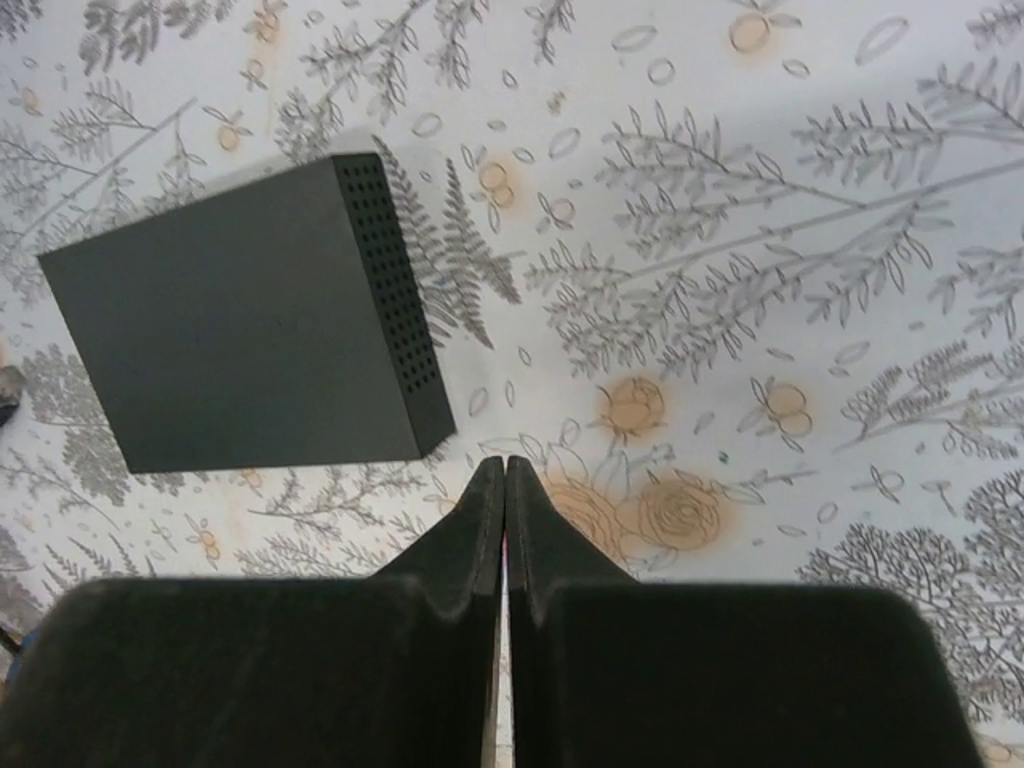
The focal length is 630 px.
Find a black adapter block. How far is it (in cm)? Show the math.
Position in the image: (247, 324)
Edges: (207, 200), (288, 465)
Apparent size = sqrt((288 - 207)^2 + (465 - 200)^2) = 277 px
Real size ≈ 9.6 cm
Distance = focal length * real size / apparent size = 630 * 9.6 / 277 = 21.8 cm
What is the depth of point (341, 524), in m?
0.272
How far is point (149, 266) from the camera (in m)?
0.228
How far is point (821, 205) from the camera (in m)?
0.160
